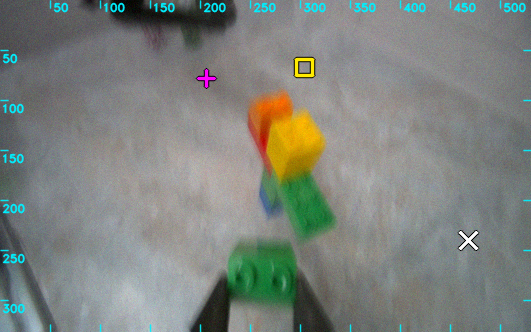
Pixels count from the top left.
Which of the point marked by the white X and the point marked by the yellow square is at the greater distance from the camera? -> point marked by the yellow square
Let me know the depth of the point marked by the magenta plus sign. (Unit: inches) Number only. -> 14.6
